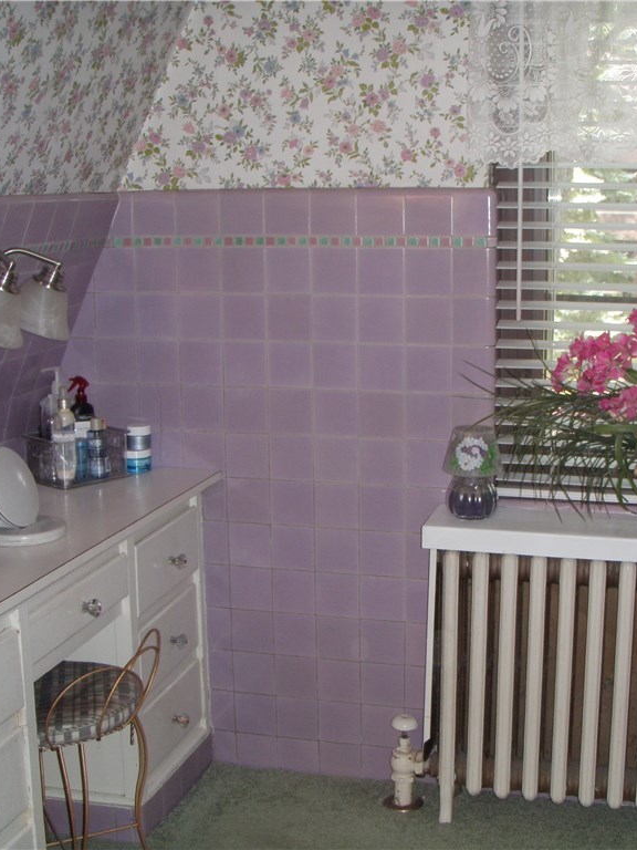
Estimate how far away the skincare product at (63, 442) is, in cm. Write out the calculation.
Opposite edges: (60, 398), (67, 487)
True size ≈ 20.7 cm
Size in pixels = √((67 - 60)² + (487 - 398)²) = 89 px
Focal length ≈ 1240 px
Depth = focal length · true size / size in pixels = 1240 · 20.7 / 89 = 288.4 cm
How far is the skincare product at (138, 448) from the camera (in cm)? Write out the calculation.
Opposite edges: (138, 422), (138, 474)
True size ≈ 12.4 cm
Size in pixels = 474 - 422 = 52 px
Depth = focal length · true size / size in pixels = 1240 · 12.4 / 52 = 295.7 cm
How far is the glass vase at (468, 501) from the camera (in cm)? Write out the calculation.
Opposite edges: (446, 498), (497, 498)
True size ≈ 11.5 cm
Size in pixels = 497 - 446 = 51 px
Depth = focal length · true size / size in pixels = 1240 · 11.5 / 51 = 279.6 cm
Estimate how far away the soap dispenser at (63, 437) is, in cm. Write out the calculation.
Opposite edges: (60, 397), (67, 487)
True size ≈ 20.8 cm
Size in pixels = √((67 - 60)² + (487 - 397)²) = 90 px
Depth = focal length · true size / size in pixels = 1240 · 20.8 / 90 = 286.6 cm
